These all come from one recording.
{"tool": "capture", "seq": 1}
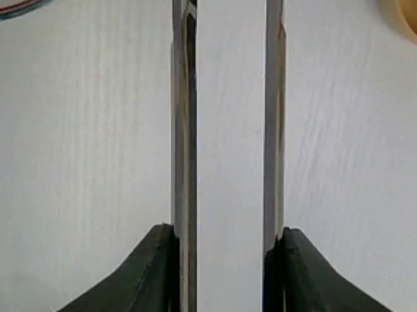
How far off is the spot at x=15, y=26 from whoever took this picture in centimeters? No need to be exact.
34 centimetres
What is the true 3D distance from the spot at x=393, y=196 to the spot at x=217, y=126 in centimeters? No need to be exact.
12 centimetres
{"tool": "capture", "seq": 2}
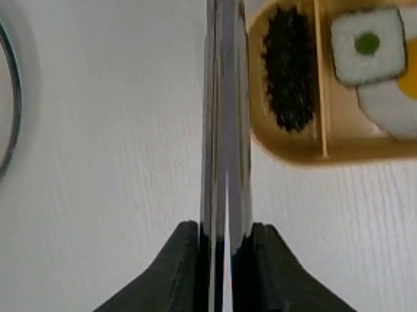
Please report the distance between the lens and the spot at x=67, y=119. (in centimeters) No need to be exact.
38 centimetres
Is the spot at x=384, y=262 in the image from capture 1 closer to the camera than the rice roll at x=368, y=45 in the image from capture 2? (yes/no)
No
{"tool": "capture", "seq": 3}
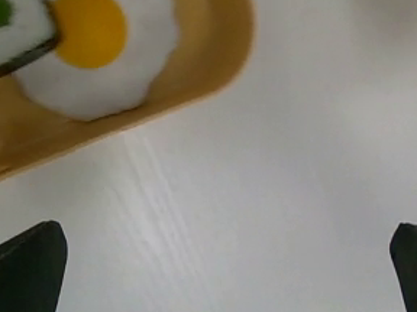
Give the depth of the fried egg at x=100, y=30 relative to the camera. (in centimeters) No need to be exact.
28 centimetres
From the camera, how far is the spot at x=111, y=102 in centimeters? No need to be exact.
29 centimetres
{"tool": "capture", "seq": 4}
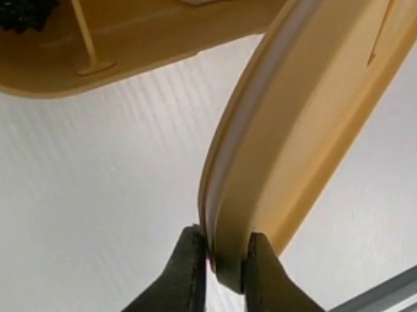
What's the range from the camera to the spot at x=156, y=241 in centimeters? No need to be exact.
29 centimetres
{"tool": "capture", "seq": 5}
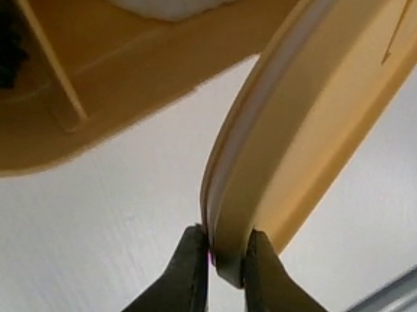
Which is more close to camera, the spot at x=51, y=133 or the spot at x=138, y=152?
The spot at x=51, y=133
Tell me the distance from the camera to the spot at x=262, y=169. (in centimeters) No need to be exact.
12 centimetres
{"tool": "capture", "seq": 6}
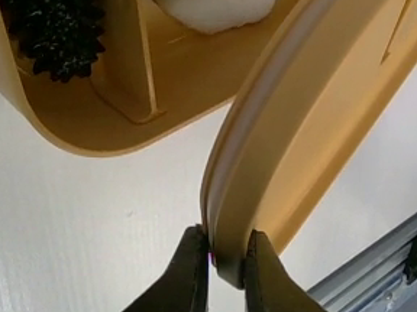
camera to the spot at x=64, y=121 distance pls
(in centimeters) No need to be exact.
18 centimetres
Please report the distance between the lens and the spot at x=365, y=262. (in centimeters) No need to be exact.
51 centimetres
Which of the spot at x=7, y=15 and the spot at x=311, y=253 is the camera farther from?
The spot at x=311, y=253
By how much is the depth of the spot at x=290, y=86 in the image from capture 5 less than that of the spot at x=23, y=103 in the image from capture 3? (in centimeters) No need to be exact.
17 centimetres
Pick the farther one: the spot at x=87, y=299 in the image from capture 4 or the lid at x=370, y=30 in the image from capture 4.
The spot at x=87, y=299 in the image from capture 4
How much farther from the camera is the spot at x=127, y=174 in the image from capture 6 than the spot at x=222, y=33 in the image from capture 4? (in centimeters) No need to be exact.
3 centimetres
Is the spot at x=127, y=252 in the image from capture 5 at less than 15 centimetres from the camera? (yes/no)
No
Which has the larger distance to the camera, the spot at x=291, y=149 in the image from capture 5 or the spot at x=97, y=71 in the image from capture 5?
The spot at x=97, y=71 in the image from capture 5
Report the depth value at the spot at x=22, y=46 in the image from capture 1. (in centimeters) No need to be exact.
34 centimetres
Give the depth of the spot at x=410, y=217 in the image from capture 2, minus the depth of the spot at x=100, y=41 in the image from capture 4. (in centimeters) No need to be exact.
14 centimetres
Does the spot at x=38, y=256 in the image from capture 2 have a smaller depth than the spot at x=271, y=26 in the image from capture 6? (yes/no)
No
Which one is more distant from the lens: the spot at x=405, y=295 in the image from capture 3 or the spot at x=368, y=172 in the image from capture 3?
The spot at x=368, y=172 in the image from capture 3
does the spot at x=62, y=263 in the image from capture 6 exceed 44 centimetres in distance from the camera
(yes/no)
No
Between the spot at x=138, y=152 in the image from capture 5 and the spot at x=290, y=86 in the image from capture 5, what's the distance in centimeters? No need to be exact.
14 centimetres
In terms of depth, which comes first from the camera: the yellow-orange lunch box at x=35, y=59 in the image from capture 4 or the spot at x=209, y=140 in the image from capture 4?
The yellow-orange lunch box at x=35, y=59 in the image from capture 4
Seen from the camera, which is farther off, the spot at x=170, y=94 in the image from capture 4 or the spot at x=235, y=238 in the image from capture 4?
The spot at x=170, y=94 in the image from capture 4
